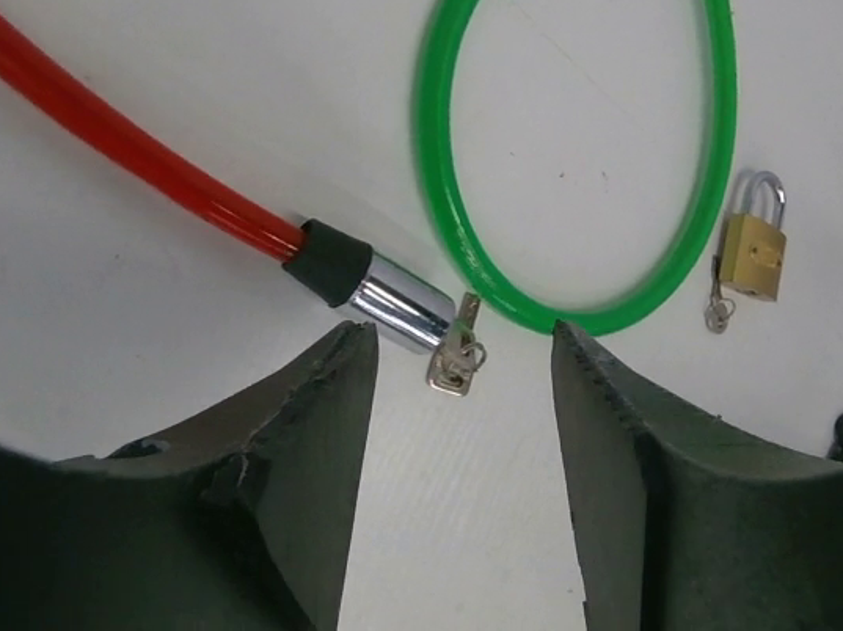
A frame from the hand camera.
Would the hand remain short of the brass padlock at 754,258 following a 3.9 inches forward move along its axis?
Answer:
yes
Tell me the sideways distance I'd have to cover to line up with the brass padlock at 754,258. [inches]
Answer:
right: 6.3 inches
How far does the small key at 457,361 lie from the point of view of this shot? [inches]
Answer:
9.5 inches
Is the gripper lined up with the small key at 457,361 to within 2 inches?
Answer:
no
